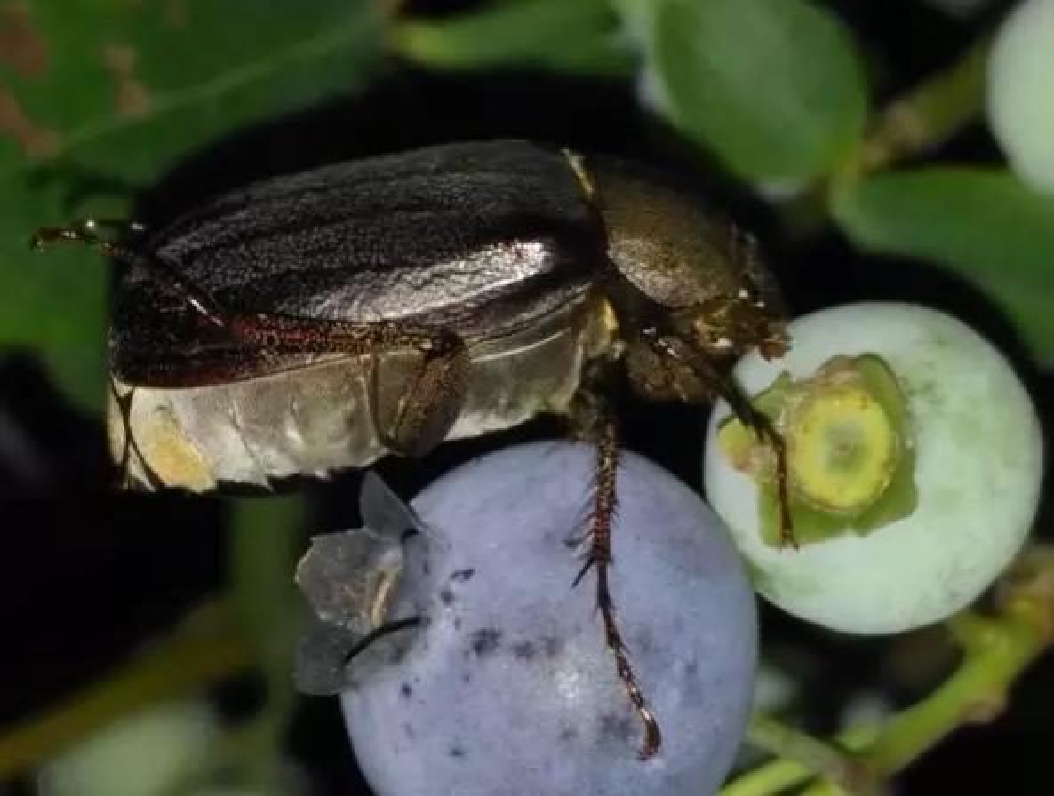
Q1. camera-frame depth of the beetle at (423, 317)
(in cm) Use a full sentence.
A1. The beetle at (423, 317) appears at a camera distance of 9.3 centimeters.

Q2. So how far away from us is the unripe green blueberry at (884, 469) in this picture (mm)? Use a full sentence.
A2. In camera coordinates, the unripe green blueberry at (884, 469) has a depth of 86 millimeters.

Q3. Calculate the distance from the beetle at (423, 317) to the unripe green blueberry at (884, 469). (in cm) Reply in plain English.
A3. Straight-line distance, the beetle at (423, 317) to the unripe green blueberry at (884, 469): 1.5 centimeters.

